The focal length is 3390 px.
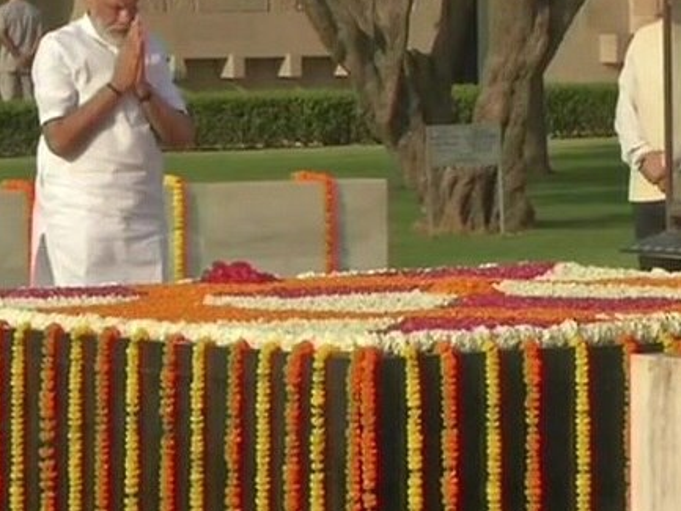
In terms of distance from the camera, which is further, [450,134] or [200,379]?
[450,134]

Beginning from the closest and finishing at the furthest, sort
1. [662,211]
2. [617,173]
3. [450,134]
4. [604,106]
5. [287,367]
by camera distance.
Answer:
[287,367]
[662,211]
[450,134]
[617,173]
[604,106]

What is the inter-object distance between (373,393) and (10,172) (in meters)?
22.4

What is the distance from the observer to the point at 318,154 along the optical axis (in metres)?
34.1

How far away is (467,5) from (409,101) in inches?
35.4

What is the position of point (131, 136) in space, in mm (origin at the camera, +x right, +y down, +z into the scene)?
(-671, -383, 10883)

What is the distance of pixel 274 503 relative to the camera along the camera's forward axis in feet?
30.1

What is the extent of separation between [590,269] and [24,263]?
8.31ft

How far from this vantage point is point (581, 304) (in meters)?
10.0

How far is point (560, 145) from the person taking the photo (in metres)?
37.2

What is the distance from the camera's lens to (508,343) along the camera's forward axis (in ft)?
30.0

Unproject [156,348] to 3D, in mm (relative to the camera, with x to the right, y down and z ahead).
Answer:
(-516, 260, 9507)

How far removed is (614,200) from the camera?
27.2 meters

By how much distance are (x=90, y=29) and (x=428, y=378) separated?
8.09ft

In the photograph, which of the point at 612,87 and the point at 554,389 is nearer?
the point at 554,389

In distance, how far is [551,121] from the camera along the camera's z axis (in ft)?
126

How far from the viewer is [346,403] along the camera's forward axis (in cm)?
894

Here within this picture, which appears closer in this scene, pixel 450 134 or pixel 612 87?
pixel 450 134

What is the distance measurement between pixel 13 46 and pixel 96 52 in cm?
2626

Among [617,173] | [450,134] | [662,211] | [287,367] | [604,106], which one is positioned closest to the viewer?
[287,367]

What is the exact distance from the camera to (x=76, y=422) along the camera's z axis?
9.78 meters

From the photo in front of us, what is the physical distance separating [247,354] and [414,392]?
549mm

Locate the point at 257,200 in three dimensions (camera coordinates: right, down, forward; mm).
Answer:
(-320, -211, 13032)
